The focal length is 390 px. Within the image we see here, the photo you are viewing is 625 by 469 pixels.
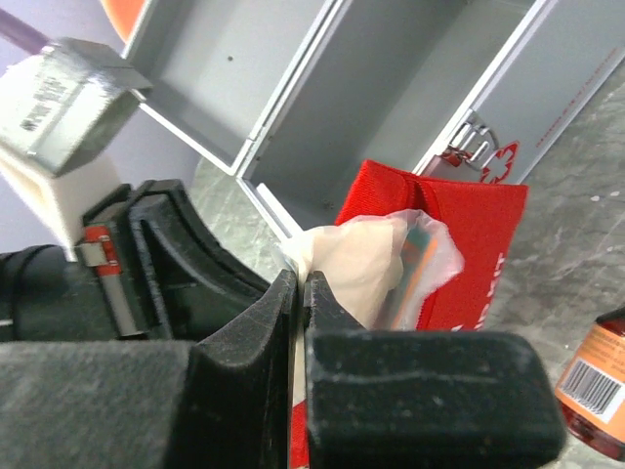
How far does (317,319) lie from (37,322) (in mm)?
134

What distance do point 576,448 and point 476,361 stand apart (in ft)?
0.92

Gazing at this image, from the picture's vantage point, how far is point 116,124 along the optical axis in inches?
5.37

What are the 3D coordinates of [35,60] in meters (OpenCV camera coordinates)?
(-0.089, -0.053, 0.118)

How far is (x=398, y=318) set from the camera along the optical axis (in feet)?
0.55

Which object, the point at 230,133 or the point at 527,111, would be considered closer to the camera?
the point at 527,111

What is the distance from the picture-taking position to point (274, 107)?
32.2cm

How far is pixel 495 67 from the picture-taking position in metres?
0.20

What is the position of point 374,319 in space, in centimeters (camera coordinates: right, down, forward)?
(2.3, 3.8, 16.5)

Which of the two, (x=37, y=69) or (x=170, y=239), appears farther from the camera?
(x=170, y=239)

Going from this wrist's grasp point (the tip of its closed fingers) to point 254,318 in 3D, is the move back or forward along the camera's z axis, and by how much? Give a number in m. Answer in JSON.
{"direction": "back", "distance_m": 0.053}

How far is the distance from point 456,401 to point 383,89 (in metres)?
0.37

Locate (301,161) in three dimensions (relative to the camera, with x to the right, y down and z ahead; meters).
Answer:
(-0.018, -0.067, 0.366)

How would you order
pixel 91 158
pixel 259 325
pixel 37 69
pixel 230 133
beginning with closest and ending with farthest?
pixel 259 325, pixel 37 69, pixel 91 158, pixel 230 133

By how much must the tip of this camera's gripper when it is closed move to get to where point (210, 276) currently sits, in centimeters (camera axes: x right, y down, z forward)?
(-4.5, 0.3, 1.9)

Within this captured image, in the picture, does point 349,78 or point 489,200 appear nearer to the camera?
point 489,200

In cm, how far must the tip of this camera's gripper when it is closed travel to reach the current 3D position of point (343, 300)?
1.6

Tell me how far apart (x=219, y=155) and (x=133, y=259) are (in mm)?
220

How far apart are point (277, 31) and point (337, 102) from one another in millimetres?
85

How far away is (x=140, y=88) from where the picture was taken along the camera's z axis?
0.13 m

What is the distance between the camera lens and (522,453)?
28mm

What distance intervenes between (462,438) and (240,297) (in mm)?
156

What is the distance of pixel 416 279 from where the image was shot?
162 mm

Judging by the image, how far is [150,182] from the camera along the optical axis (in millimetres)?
182

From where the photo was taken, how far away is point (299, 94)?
1.058ft

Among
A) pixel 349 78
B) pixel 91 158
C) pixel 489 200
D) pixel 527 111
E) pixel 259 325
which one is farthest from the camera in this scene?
pixel 349 78

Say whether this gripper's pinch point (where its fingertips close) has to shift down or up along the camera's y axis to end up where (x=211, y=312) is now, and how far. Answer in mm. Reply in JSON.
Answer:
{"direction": "down", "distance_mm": 21}
